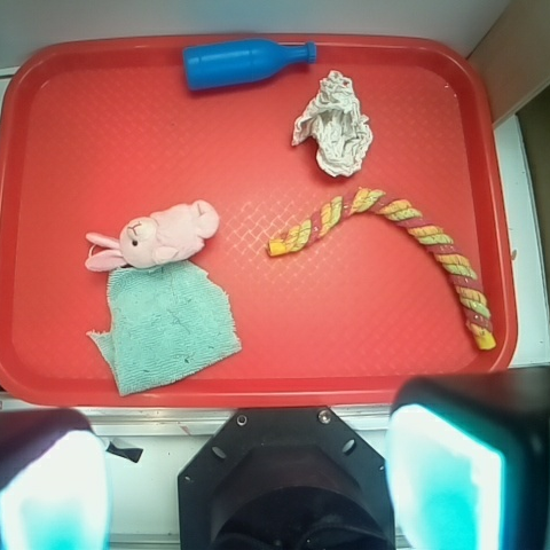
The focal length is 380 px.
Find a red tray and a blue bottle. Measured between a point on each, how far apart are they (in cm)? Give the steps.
Red tray: at (40, 334), depth ≈ 28.2 cm
Blue bottle: at (244, 63), depth ≈ 29.6 cm
Difference in the image plane ≈ 26.4 cm
Depth difference = 29.6 − 28.2 = 1.4 cm
Straight-line distance = √(difference in the image plane² + depth difference²) = √(26.4² + 1.4²) = 26.4 cm
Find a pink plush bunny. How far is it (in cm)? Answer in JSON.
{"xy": [157, 237], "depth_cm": 26.5}
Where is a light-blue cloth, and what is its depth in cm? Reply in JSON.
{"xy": [170, 327], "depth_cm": 27.7}
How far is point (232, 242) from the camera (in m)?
0.293
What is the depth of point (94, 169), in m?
0.299
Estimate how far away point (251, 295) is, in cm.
28.8
